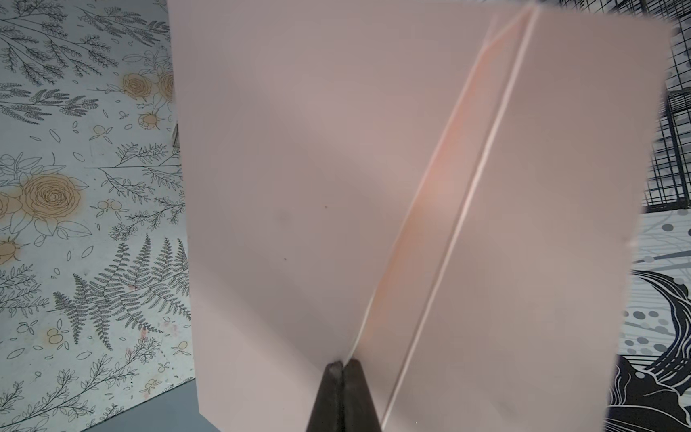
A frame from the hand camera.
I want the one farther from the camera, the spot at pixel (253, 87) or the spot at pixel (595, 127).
The spot at pixel (253, 87)
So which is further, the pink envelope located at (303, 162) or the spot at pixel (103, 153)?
The spot at pixel (103, 153)
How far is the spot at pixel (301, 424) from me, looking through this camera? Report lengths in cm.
6.4 centimeters
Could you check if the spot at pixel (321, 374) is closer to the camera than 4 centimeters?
No
